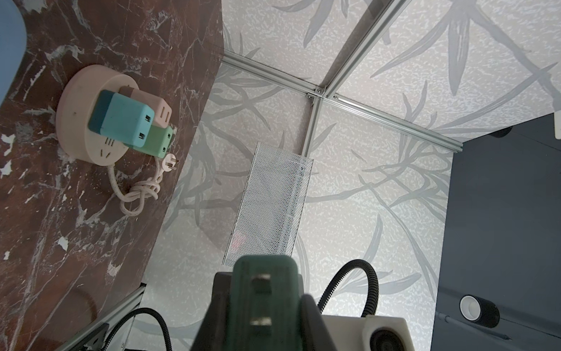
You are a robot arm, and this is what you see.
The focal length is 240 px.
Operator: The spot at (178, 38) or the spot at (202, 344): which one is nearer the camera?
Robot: The spot at (202, 344).
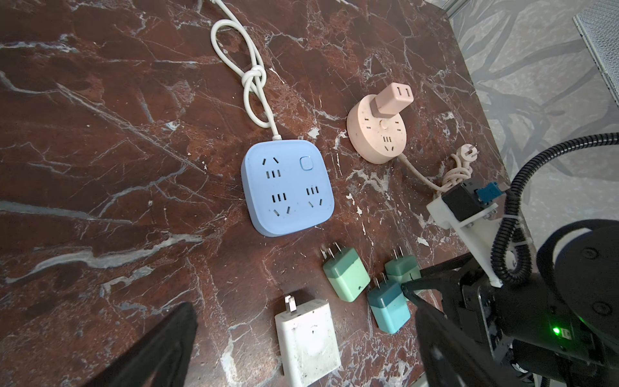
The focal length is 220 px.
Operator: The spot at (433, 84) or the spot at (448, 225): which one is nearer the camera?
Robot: The spot at (448, 225).
